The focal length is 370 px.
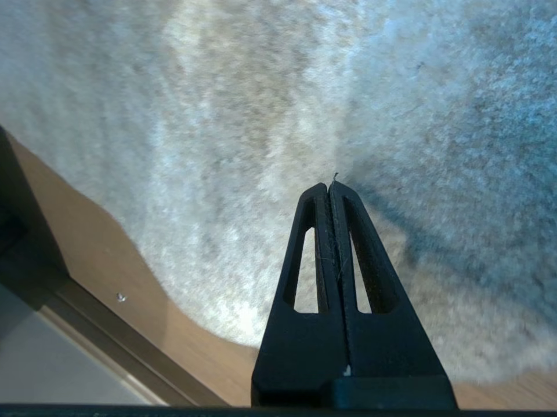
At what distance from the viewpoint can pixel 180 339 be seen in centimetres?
54.8

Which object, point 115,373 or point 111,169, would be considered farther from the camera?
point 115,373

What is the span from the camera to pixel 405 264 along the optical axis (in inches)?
6.85

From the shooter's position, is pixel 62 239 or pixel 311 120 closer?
pixel 311 120

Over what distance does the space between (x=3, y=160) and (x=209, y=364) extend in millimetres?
372

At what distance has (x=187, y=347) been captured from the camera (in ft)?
1.837

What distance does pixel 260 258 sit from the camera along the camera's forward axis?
232mm

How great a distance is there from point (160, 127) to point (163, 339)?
1.550ft

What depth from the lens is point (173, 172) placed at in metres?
0.246

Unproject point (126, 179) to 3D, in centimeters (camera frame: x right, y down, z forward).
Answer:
(-11.3, -2.1, 28.7)

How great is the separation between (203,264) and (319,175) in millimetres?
124

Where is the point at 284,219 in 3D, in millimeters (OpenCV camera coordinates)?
(3, 6, 205)

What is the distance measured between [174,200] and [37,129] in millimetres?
149

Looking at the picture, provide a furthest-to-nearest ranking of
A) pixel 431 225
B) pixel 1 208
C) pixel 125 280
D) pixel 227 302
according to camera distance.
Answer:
pixel 1 208 → pixel 125 280 → pixel 227 302 → pixel 431 225

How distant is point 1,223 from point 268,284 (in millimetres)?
559

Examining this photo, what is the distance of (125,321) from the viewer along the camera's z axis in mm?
661

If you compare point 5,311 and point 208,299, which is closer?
point 208,299

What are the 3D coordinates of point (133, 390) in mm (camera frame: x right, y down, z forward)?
(-235, 295, 617)

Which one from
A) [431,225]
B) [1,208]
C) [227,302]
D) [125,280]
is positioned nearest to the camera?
[431,225]

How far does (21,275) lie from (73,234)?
0.253m

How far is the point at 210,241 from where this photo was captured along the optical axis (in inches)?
10.03

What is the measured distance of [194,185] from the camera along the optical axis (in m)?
0.240

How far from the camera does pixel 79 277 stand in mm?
640
